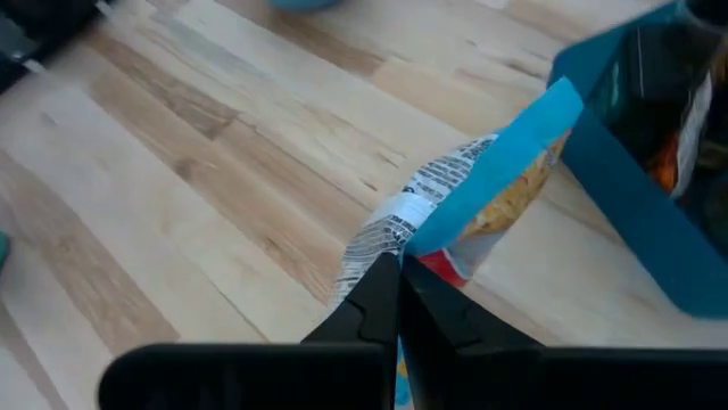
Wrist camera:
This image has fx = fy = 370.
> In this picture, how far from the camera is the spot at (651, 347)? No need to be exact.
22 centimeters
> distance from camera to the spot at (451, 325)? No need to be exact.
6 centimeters
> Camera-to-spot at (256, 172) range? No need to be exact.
33 centimeters
